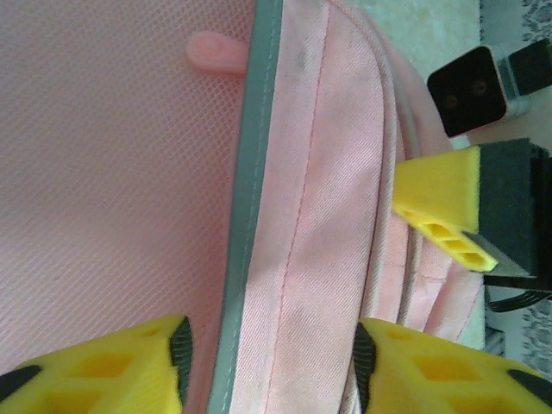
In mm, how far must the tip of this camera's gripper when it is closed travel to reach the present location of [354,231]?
52

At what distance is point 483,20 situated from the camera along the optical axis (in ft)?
2.22

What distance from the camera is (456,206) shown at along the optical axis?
0.13m

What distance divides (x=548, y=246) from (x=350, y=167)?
0.316 ft

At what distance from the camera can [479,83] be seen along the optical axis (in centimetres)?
18.6

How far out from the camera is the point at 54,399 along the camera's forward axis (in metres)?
0.06

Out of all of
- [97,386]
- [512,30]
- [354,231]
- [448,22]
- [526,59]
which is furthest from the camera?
[512,30]

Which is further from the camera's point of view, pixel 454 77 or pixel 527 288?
pixel 454 77

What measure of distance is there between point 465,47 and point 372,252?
60.8 centimetres

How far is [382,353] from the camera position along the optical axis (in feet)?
0.24

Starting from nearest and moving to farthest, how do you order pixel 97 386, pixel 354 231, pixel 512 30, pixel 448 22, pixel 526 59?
pixel 97 386 → pixel 354 231 → pixel 526 59 → pixel 448 22 → pixel 512 30

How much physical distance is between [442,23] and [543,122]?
44.6 centimetres

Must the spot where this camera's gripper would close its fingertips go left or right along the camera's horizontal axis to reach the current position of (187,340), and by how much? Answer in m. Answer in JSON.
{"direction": "left", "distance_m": 0.024}

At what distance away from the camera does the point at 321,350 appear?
122 mm

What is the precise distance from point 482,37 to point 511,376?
820 mm

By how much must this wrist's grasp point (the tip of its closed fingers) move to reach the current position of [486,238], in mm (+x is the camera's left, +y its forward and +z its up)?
(-78, 33, 23)

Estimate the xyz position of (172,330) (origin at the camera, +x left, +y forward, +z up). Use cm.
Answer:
(2.3, 7.9, -2.9)

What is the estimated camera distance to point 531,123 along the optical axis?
17.9 centimetres

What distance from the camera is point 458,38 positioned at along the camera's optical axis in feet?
1.84

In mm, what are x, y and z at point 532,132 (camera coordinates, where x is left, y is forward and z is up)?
(-139, 179, 40)

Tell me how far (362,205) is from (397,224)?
0.100ft

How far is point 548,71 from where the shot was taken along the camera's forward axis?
0.564 feet

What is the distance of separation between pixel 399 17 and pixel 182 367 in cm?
52.1

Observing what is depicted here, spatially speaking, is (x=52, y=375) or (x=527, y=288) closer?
(x=52, y=375)

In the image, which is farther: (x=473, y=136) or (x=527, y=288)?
(x=473, y=136)

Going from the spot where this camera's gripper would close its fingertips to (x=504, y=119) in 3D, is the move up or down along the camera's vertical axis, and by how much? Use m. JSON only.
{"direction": "up", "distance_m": 0.082}

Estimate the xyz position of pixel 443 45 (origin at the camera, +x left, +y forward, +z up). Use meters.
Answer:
(-0.272, 0.532, 0.257)
